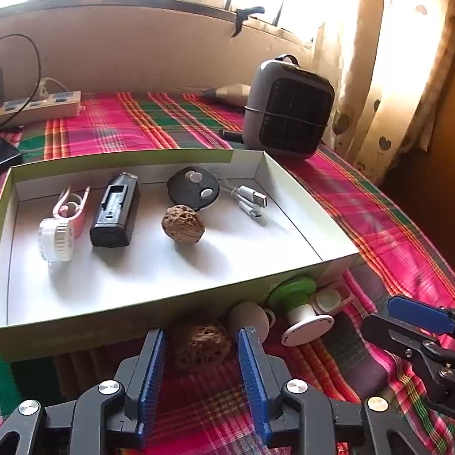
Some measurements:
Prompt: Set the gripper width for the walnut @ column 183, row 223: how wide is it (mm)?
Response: 30 mm

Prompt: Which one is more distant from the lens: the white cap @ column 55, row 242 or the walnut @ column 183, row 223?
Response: The walnut

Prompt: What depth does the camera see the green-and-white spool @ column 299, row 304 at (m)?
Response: 0.154 m

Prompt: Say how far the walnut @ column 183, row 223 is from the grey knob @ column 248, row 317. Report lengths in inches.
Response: 2.9 in

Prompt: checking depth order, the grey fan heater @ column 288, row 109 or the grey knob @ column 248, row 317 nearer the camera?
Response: The grey knob

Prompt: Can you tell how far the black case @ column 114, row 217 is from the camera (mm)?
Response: 171 mm

